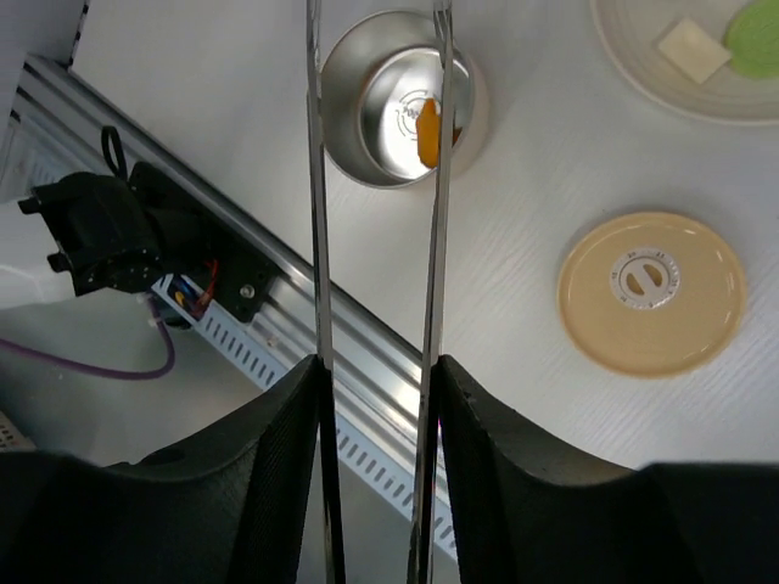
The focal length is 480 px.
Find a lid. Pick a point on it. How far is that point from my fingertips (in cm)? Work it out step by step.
Where the fingertips would meet: pixel (377, 361), depth: about 14.9 cm
Lid: pixel (653, 285), depth: about 31.9 cm
Ahead = object depth - fingertip depth = 31.9 - 14.9 = 17.0 cm
Right of the fingertips: about 18.1 cm
Down from the fingertips: about -2.7 cm
Total distance = sqrt(ahead^2 + right^2 + down^2) = sqrt(17.0^2 + 18.1^2 + (-2.7)^2) = 25.0 cm
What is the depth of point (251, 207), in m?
0.452
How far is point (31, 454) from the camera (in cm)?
3.5
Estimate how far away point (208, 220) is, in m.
0.459
